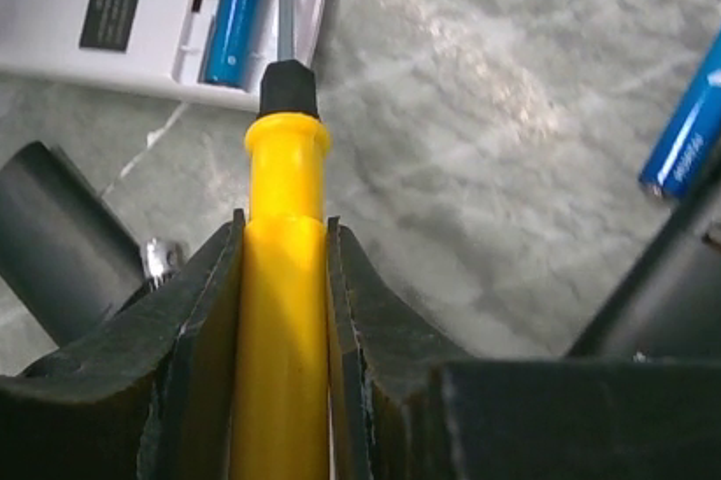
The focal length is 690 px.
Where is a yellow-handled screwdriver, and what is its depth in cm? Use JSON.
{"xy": [281, 403], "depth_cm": 11.4}
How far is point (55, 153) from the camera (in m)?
0.225
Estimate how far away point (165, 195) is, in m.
0.207
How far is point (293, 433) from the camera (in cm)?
11.2
